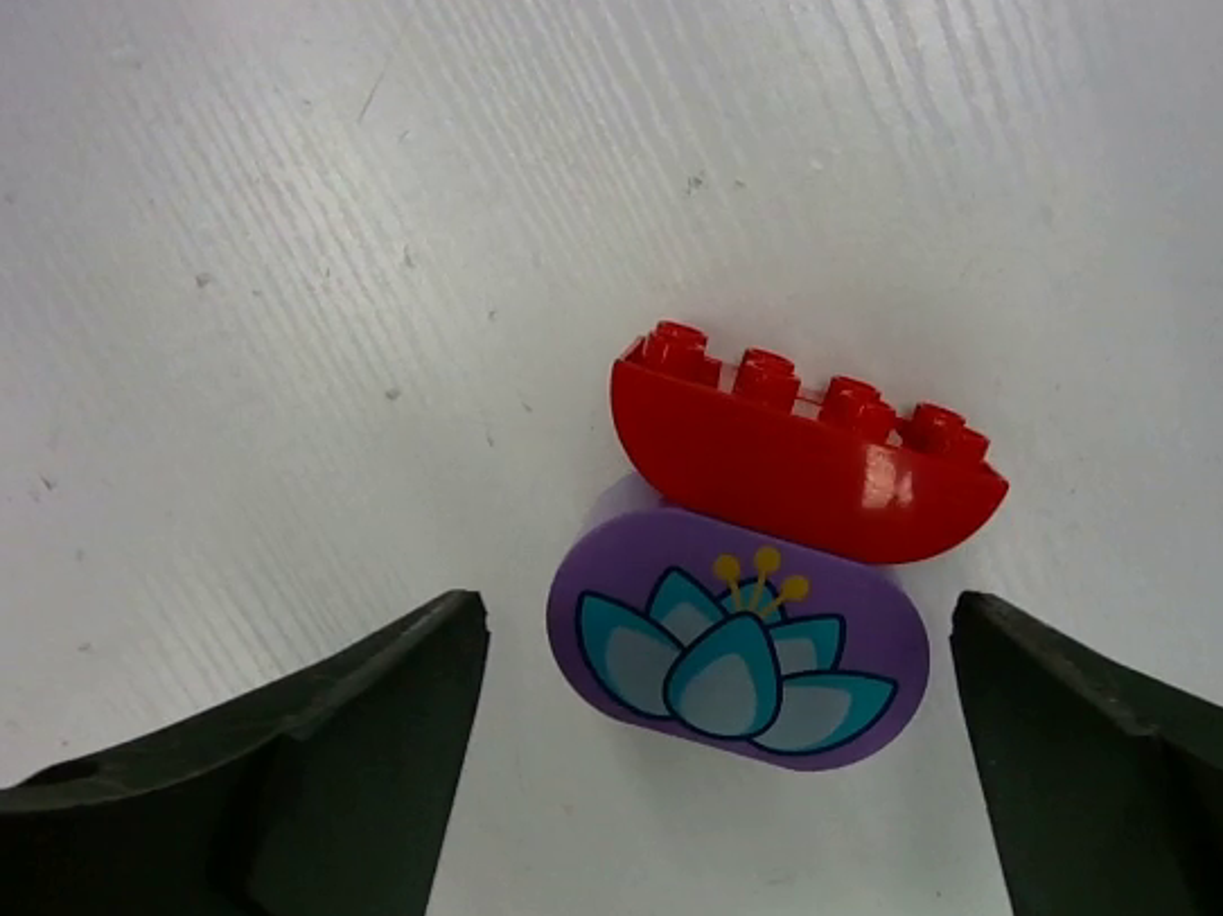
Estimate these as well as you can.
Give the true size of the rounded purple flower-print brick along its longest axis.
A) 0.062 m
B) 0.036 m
A
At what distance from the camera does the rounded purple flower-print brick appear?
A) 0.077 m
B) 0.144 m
B
